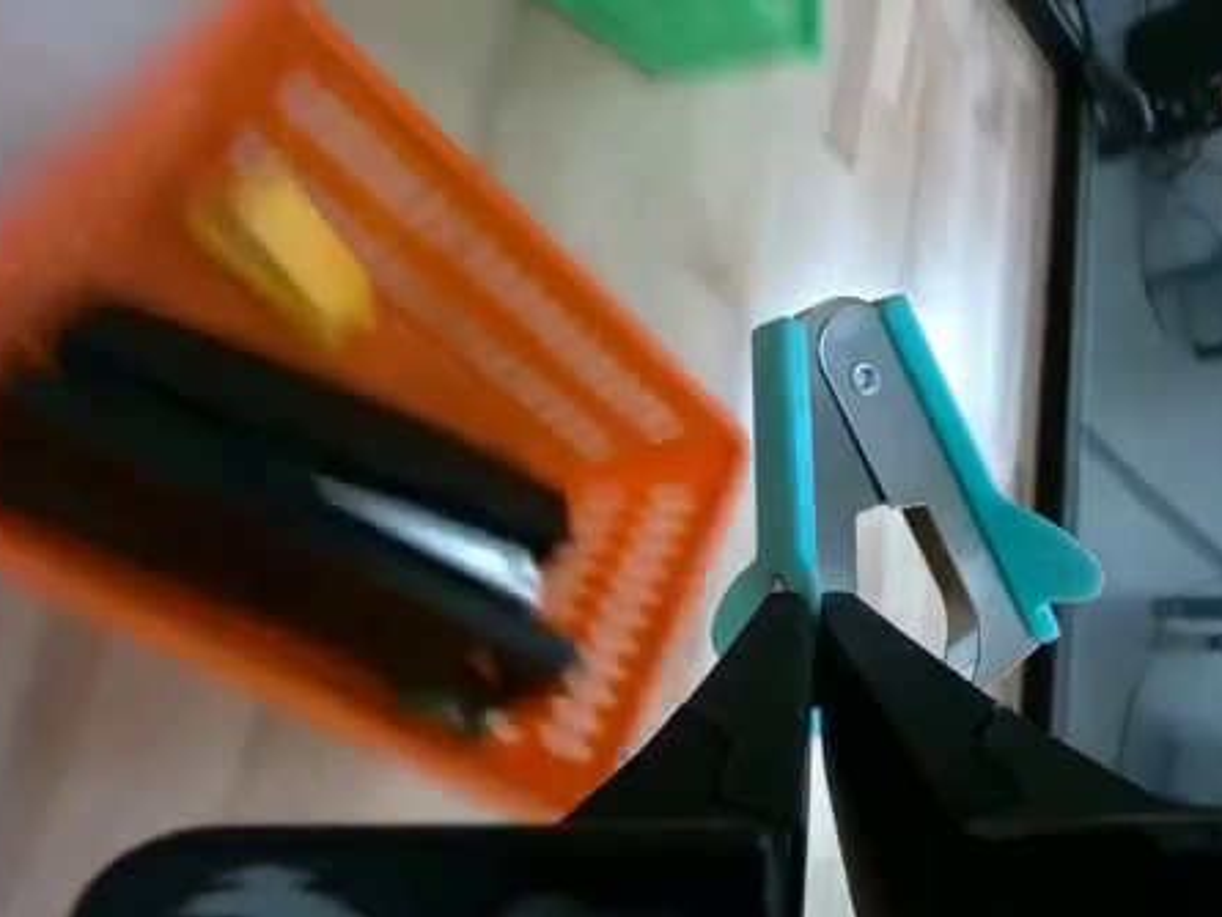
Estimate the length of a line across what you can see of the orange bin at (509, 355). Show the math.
Real size ≈ 15.1 cm
Opposite edges: (3, 217), (711, 550)
Size in pixels = √((711 − 3)² + (550 − 217)²) = 782 px
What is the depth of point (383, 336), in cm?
22.5
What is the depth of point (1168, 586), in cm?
308.5
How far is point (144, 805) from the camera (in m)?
0.182
